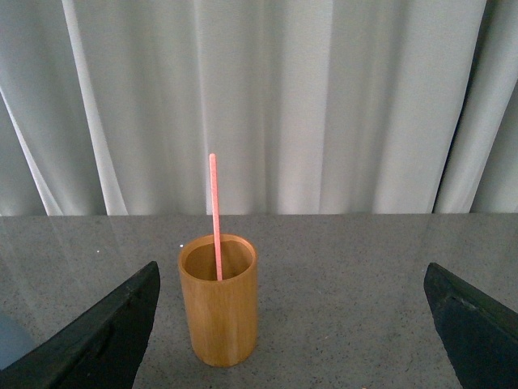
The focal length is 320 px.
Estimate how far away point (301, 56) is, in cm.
50.2
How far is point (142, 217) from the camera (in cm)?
64.2
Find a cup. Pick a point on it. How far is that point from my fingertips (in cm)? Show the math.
Where the fingertips would meet: pixel (284, 271), depth ≈ 10.0 cm
Cup: pixel (220, 307), depth ≈ 32.1 cm
Forward = object depth − fingertip depth = 32.1 − 10.0 = 22.1 cm
Right of the fingertips ≈ -4.7 cm
Down from the fingertips ≈ 8.6 cm
Distance = √(forward² + right² + down²) = √(22.1² + (-4.7)² + 8.6²) = 24.2 cm
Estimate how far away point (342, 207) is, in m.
0.655
